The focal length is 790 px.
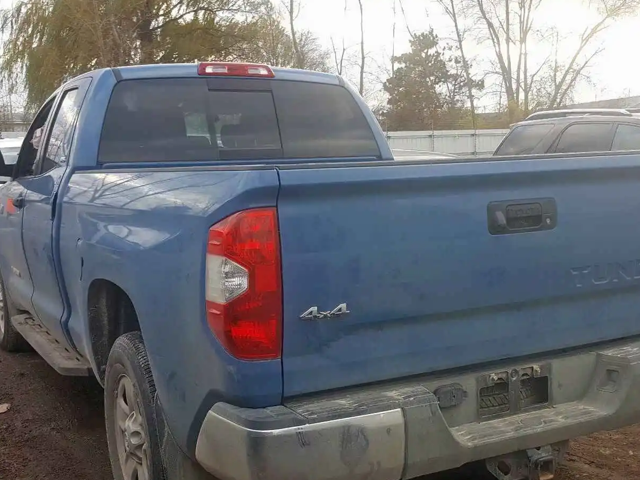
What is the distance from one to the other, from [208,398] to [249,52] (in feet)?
83.5

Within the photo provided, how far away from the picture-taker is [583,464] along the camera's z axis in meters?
4.14

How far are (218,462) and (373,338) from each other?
0.66 meters

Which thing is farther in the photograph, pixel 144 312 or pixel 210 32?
pixel 210 32

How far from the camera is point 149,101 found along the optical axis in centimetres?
452

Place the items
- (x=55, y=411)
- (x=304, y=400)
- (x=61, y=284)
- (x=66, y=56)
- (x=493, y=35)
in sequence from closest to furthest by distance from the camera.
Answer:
(x=304, y=400), (x=61, y=284), (x=55, y=411), (x=66, y=56), (x=493, y=35)

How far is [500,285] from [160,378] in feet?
4.32

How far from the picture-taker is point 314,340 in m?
2.60

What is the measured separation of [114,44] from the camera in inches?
903

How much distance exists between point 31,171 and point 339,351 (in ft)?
12.2

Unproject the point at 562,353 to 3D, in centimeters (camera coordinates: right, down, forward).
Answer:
(97, 46, 312)

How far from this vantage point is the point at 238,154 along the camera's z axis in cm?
463

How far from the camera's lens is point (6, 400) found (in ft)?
18.7

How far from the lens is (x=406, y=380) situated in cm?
280

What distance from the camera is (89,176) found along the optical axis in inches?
155

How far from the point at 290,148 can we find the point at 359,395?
2.40m

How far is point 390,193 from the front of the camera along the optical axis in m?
2.71

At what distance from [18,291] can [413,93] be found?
4014cm

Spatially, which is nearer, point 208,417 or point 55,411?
point 208,417

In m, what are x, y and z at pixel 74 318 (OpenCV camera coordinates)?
(-1.31, 0.42, 4.22)

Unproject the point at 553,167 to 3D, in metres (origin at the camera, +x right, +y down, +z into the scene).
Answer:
(0.90, -0.28, 3.01)

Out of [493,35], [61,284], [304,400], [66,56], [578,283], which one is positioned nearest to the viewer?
[304,400]
